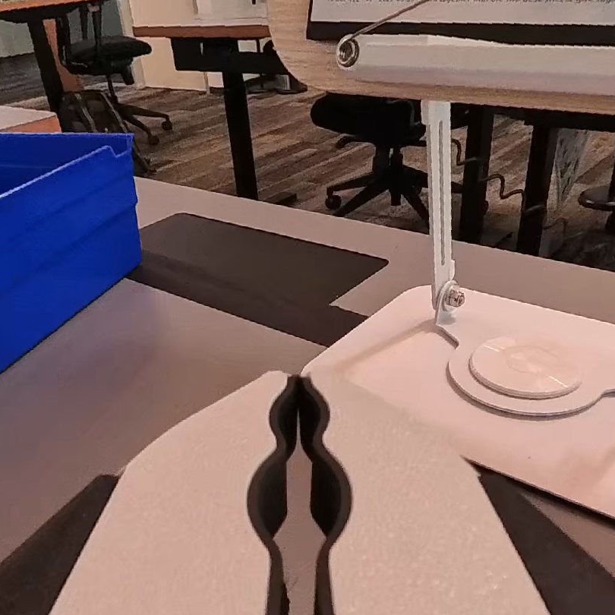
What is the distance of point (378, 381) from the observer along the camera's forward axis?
35.4 centimetres

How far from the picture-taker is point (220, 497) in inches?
3.45

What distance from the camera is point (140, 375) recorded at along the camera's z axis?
38.6 cm

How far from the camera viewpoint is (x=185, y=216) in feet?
2.127

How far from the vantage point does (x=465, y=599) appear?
7.0cm

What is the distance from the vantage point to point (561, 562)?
7.6 cm

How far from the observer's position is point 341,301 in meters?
0.458

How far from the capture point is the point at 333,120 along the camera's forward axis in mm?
2366

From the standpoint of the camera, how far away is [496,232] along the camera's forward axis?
7.885 ft
